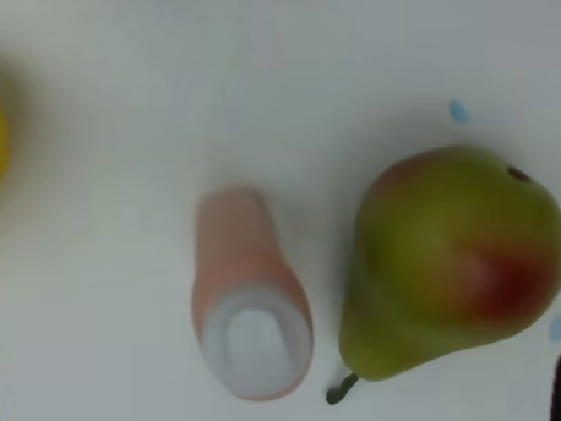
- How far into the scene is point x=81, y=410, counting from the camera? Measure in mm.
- approx. 304 millimetres
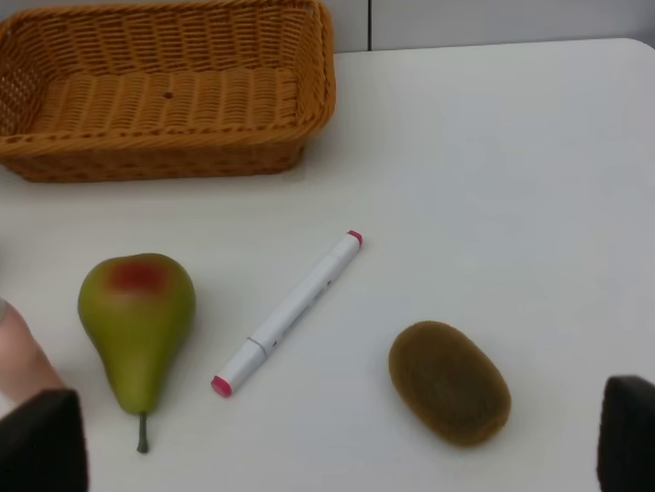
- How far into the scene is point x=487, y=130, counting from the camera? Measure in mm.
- approx. 578 millimetres
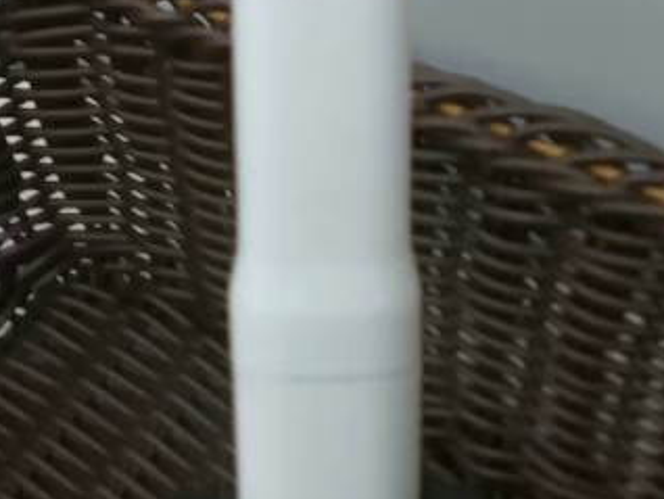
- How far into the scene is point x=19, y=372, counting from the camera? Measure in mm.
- approx. 373 millimetres
